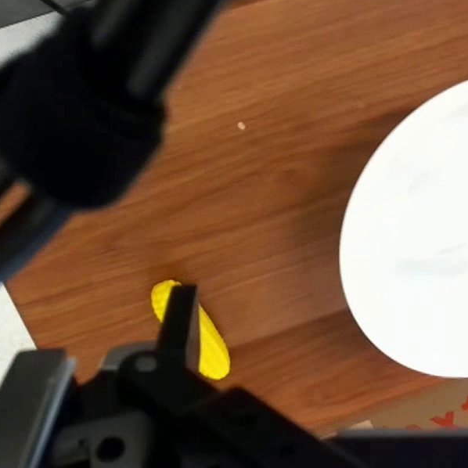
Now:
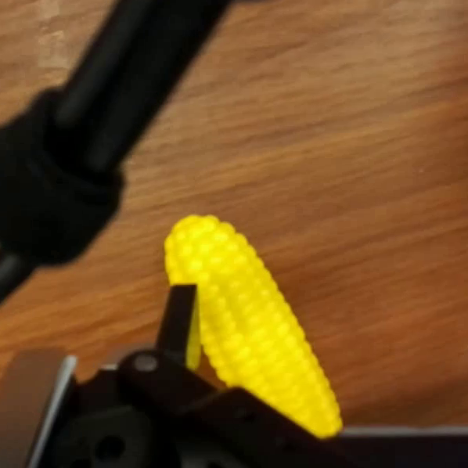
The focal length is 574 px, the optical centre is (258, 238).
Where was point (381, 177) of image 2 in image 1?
[253, 254]
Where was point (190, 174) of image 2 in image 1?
[161, 258]
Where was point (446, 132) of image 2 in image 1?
[284, 233]
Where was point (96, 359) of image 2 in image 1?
[120, 338]
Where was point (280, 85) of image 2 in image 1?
[204, 215]
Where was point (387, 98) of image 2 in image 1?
[256, 219]
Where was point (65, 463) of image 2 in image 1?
on the gripper
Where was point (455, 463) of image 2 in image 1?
on the gripper
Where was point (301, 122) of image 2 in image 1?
[215, 232]
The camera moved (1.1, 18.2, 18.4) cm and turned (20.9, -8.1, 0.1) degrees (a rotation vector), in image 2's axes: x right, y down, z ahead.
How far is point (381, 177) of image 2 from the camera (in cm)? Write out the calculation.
Match in image 1: (253, 254)
Lens distortion: small
Without the rotation = (253, 254) rotated by (-20.9, 8.1, -0.1) degrees = (339, 477)
Parallax in y = 477 - 177 = 300 px
Pixels from centre = 477 - 238 = 239 px
Depth = (focal length * move down - pixels from centre * move ahead) / parallax = (574 * 18.2 - 239 * 18.4) / 300 = (10446.8 - 4397.6) / 300 = 6049.2 / 300 = 20.2 cm
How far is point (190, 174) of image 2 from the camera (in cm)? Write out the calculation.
Match in image 1: (161, 258)
Lens distortion: small
Without the rotation = (161, 258) rotated by (-20.9, 8.1, -0.1) degrees = (240, 479)
Parallax in y = 479 - 174 = 305 px
Pixels from centre = 479 - 238 = 241 px
Depth = (focal length * move down - pixels from centre * move ahead) / parallax = (574 * 18.2 - 241 * 18.4) / 305 = (10446.8 - 4434.4) / 305 = 6012.4 / 305 = 19.7 cm
